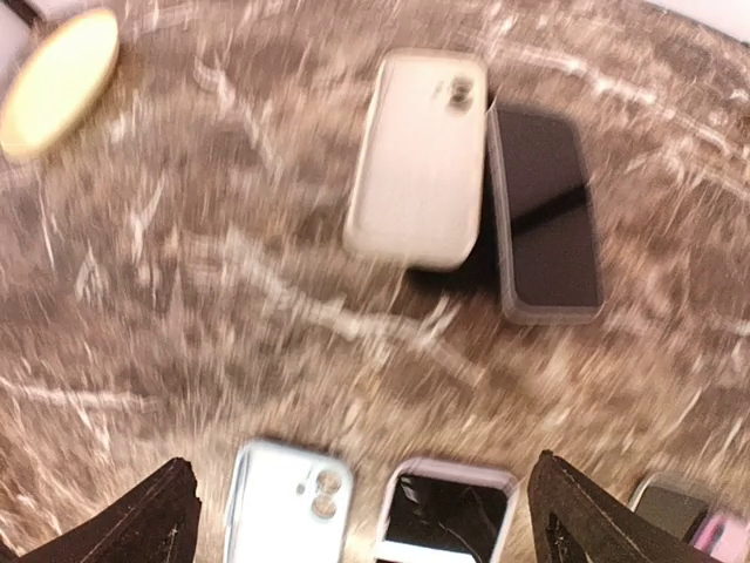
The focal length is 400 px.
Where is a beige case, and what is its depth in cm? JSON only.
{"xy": [415, 208], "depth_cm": 23.7}
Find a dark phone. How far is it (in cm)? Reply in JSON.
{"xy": [438, 515], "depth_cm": 20.6}
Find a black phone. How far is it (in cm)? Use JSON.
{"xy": [551, 278], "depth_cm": 22.3}
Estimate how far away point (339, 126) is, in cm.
28.0
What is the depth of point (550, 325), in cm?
23.1
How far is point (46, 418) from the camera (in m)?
0.264
